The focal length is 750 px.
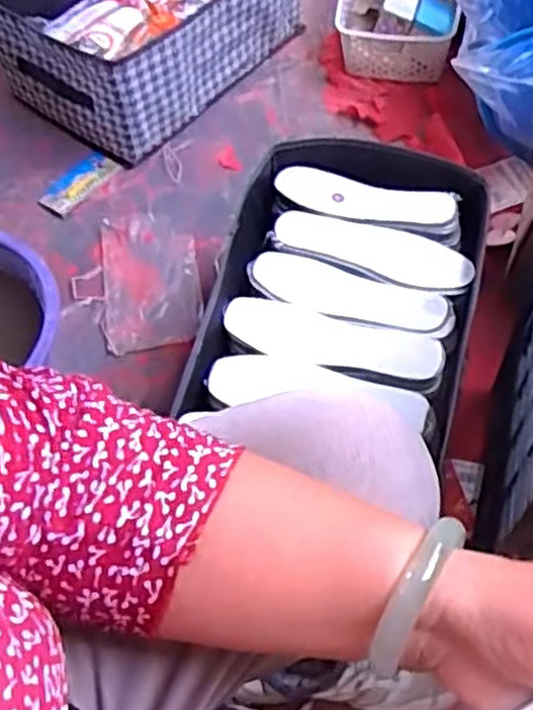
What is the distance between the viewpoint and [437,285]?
0.837m

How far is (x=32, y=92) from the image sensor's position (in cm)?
121.9

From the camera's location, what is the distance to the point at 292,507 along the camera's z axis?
337 mm

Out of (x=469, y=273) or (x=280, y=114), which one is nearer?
(x=469, y=273)

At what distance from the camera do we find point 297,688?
2.226 ft

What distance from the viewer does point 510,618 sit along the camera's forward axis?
290mm

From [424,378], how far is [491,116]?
0.474 m

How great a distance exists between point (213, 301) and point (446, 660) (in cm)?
57.1

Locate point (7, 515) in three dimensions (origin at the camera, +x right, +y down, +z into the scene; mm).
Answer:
(-107, 67, 327)

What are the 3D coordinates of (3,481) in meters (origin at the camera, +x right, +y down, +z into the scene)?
(-0.107, 0.052, 0.321)

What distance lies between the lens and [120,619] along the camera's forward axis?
14.25 inches

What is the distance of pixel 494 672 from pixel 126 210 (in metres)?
0.937

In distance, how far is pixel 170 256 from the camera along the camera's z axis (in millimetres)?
1077

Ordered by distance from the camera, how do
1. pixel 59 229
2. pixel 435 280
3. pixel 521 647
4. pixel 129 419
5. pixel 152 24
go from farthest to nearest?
1. pixel 152 24
2. pixel 59 229
3. pixel 435 280
4. pixel 129 419
5. pixel 521 647

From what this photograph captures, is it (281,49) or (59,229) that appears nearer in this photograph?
(59,229)

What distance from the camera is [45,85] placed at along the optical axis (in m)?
1.172

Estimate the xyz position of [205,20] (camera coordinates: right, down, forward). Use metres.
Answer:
(-0.084, -0.482, 1.081)

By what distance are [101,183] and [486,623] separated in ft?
3.274

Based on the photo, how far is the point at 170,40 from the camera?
104.9 cm

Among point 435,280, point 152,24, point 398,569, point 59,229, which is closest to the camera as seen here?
point 398,569

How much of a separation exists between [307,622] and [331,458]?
9.4 centimetres

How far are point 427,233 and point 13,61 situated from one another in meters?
0.732
